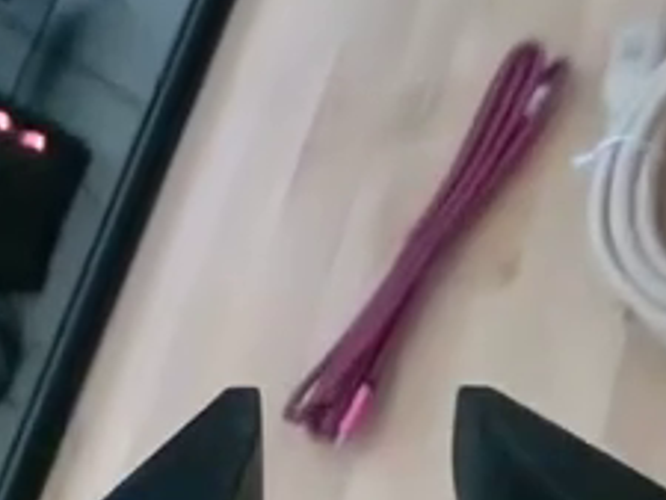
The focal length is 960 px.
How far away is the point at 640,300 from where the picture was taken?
0.918 ft

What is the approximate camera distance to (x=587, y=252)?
1.050 ft

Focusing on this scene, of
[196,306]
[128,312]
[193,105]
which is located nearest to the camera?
[196,306]

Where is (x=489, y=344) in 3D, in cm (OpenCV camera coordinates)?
(5.3, 3.2, 33.2)

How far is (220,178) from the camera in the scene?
1.631 ft

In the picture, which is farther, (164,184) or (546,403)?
(164,184)

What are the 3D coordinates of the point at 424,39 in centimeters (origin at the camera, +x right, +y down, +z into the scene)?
(3.9, -9.2, 42.5)

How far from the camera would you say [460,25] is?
1.356ft

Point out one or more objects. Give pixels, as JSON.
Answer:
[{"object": "magenta cable", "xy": [433, 258]}]

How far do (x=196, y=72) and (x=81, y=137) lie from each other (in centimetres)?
225.1

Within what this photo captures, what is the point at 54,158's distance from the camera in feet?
8.413

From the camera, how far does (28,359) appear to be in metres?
2.381

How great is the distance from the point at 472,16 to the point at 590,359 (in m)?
0.172

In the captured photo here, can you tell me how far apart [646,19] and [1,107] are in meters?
2.379

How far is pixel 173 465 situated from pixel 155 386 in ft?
1.279

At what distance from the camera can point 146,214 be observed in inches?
20.85

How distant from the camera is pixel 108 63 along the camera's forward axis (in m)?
2.799

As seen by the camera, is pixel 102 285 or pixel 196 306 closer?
pixel 196 306
